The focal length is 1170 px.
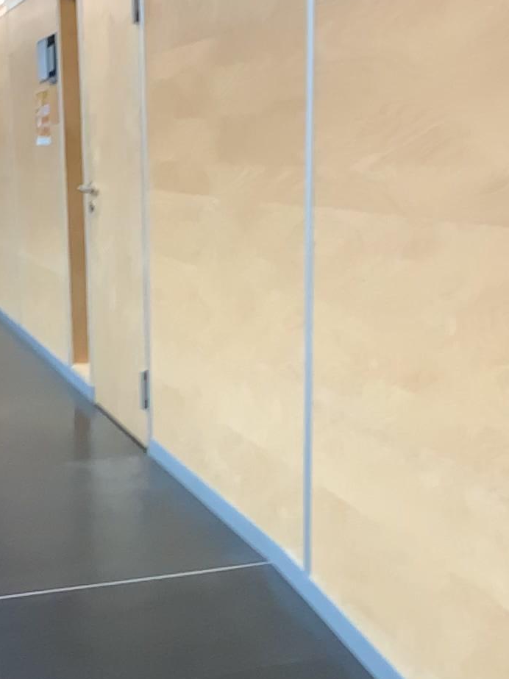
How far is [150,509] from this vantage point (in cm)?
399

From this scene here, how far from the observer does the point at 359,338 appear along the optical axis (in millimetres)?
2808

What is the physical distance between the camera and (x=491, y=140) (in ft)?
7.23

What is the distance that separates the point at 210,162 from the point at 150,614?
146 cm

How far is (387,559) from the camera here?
2733mm

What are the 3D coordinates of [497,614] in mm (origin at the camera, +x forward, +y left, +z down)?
(2275, -473, 536)

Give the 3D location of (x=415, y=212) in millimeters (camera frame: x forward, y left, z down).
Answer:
(2505, -341, -271)

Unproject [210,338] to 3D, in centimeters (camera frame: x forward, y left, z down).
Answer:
(390, 15, 0)

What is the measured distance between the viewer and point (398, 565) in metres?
2.68

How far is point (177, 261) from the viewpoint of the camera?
423cm

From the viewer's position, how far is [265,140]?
327 centimetres

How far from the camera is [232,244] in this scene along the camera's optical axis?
3.61m

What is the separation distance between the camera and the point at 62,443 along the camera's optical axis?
188 inches
